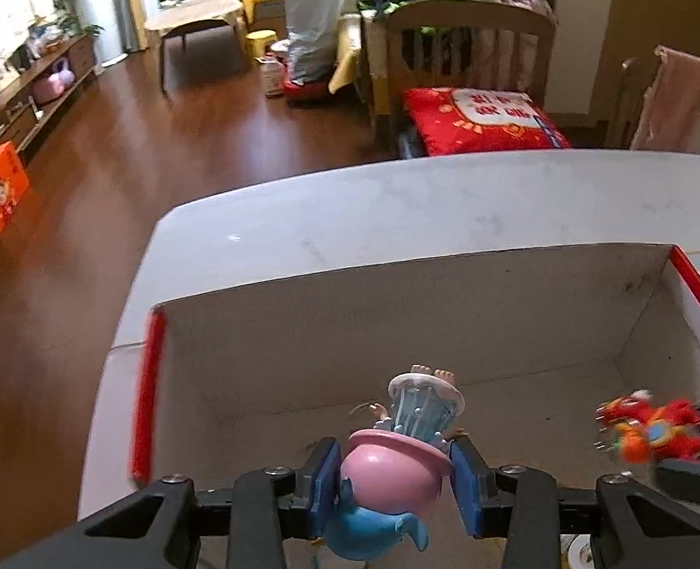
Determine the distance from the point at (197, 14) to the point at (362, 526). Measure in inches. The direct distance between the point at (197, 14) and the point at (362, 526) works out to 130.2 in.
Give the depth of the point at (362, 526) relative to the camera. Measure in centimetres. The point at (362, 526) is at a depth of 12.3 cm.
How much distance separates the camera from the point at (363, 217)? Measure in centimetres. In camera coordinates, the point at (363, 217) has a depth of 41.8 cm.
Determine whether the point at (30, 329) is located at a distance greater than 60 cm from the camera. yes
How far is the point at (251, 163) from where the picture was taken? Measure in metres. Relative to the camera, the point at (251, 163) sits at a depth of 1.987 m.
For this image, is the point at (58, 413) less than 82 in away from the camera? yes
